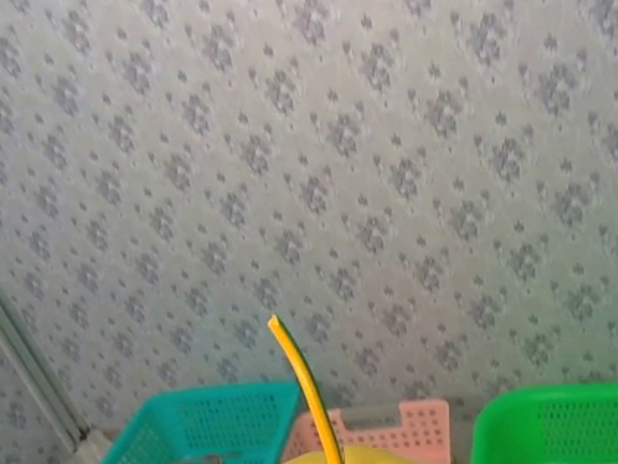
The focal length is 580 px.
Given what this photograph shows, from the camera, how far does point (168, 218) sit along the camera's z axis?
31.41 inches

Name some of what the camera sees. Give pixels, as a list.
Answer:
- yellow cable (311, 398)

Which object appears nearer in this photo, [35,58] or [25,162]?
[35,58]

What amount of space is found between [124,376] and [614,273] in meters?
0.773

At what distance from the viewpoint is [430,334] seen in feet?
2.479

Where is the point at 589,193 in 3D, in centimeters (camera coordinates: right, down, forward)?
(30.6, -4.2, 61.3)

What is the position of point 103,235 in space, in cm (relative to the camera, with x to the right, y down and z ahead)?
(-29.9, 0.6, 84.8)

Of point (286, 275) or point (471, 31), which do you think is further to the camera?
point (286, 275)

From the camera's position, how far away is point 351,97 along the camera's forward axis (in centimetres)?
64.8

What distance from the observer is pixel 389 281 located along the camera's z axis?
2.422 feet

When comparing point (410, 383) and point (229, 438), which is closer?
point (410, 383)

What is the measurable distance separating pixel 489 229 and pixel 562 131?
0.137m

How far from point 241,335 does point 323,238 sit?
0.222 m

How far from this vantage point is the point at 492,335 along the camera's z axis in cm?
72.8

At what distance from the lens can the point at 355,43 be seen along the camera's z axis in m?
0.619

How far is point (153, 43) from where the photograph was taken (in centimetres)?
69.0

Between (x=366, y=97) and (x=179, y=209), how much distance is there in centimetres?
30.2

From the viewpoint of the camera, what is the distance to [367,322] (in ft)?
2.551
